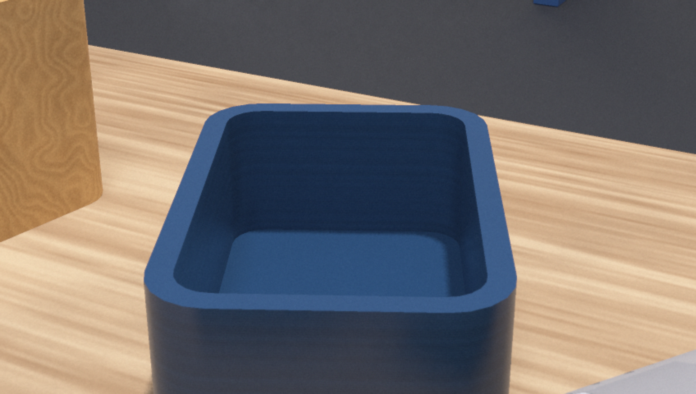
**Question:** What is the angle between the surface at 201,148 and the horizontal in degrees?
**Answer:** 0

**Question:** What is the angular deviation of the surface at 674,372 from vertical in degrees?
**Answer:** 67

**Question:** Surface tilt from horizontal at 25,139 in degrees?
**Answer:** 90

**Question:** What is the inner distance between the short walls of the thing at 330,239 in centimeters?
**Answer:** 9.0

